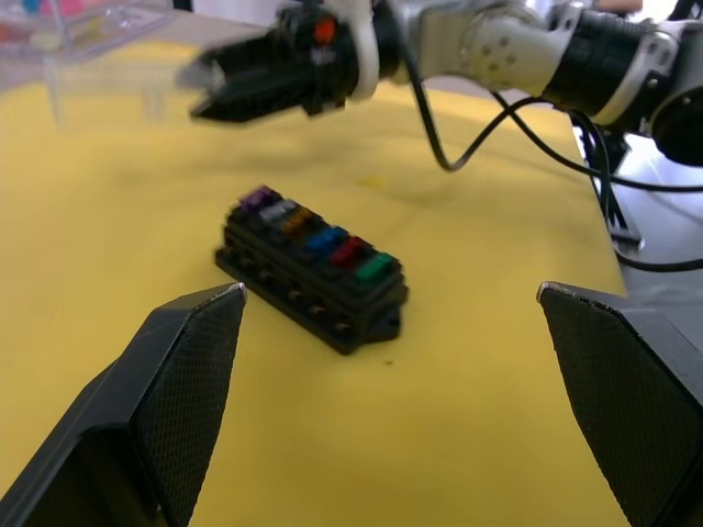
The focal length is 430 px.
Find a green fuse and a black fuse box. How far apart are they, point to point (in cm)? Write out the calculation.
Green fuse: pixel (375, 268), depth ≈ 19.5 cm
Black fuse box: pixel (315, 271), depth ≈ 19.4 cm
Gap in the image plane ≈ 2.7 cm
Depth gap = 19.5 − 19.4 = 0.1 cm
Straight-line distance = √(gap in the image plane² + depth gap²) = √(2.7² + 0.1²) = 2.7 cm
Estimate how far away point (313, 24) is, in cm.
25.9
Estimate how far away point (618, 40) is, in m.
0.263
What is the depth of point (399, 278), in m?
0.203
